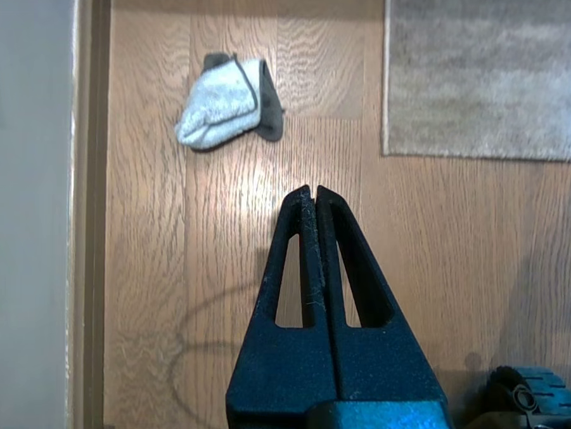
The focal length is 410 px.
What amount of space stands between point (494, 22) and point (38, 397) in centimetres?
76.4

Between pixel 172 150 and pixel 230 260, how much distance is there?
179 millimetres

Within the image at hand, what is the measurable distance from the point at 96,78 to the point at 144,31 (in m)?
0.100

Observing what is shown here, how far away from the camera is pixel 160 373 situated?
1.970 feet

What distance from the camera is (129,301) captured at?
0.597 m

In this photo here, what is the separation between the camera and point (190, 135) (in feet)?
1.697

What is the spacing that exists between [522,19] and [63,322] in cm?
74.5

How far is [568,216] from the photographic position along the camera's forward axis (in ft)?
1.995

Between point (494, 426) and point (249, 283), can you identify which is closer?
point (494, 426)

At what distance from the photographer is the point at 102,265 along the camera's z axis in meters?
0.583

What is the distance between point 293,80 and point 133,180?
0.271 meters

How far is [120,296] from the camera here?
59.6cm

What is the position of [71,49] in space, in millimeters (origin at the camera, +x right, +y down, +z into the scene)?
(-266, -204, 511)

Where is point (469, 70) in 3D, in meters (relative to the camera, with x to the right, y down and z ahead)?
(0.259, -0.203, 0.592)

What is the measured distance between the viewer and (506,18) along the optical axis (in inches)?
23.32

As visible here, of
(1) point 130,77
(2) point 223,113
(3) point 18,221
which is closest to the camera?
(3) point 18,221

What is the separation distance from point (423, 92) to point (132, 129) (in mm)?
417

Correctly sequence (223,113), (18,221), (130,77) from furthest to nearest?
(130,77) > (223,113) > (18,221)

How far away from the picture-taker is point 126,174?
23.35 inches

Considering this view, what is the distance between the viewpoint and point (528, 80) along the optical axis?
23.39 inches

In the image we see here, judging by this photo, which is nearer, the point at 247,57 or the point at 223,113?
the point at 223,113

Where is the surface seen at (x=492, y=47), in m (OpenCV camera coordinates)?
(0.292, -0.235, 0.592)
